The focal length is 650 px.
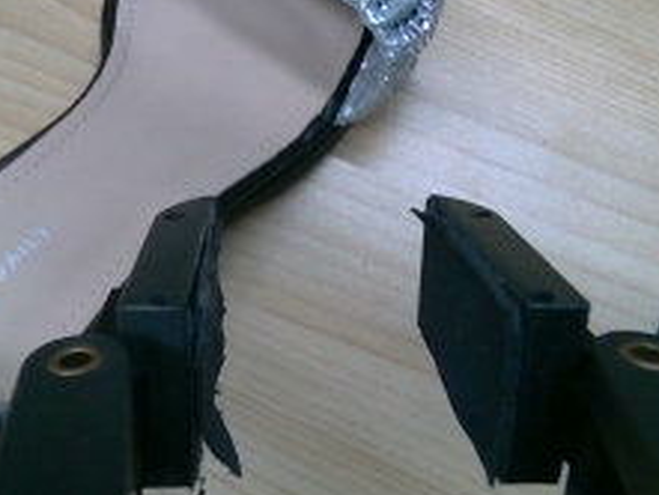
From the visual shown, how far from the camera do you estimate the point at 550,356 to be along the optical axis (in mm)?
77

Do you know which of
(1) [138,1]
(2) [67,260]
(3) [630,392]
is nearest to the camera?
(3) [630,392]

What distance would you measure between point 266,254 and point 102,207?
2.00 inches

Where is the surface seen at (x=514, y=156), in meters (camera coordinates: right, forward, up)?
(0.053, 0.191, 0.027)

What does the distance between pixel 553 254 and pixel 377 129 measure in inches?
2.36

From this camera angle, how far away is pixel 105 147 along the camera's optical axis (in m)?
0.155

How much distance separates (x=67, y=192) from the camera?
0.146 meters

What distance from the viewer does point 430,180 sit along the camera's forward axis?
0.188m

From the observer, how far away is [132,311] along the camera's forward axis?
7.2 cm

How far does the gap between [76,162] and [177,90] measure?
0.036 metres

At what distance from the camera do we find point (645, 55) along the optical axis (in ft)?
0.656

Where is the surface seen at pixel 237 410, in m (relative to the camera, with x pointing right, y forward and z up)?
(-0.025, 0.173, -0.043)

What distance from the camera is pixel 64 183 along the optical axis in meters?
0.146

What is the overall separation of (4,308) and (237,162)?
6.5 centimetres

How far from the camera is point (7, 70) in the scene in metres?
0.188

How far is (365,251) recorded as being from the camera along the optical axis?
0.601 feet

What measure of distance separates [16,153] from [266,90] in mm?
67

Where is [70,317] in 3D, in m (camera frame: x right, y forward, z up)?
(-0.055, 0.134, -0.015)

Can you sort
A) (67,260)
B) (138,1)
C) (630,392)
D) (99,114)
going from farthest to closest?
(138,1), (99,114), (67,260), (630,392)

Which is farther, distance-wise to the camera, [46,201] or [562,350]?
[46,201]

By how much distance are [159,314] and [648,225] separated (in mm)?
160

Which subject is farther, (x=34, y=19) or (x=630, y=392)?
(x=34, y=19)
